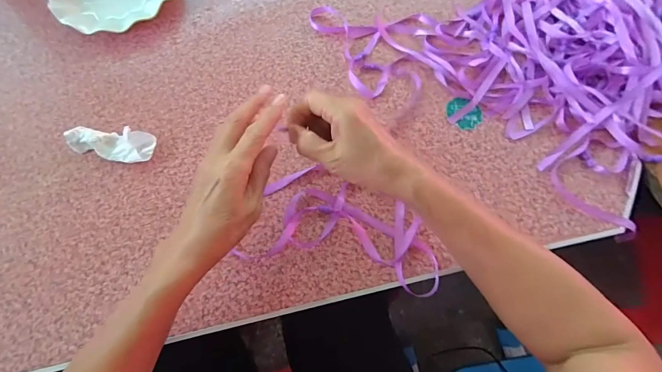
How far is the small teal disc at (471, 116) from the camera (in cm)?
45.1
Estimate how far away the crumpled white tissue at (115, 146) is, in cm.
42.9
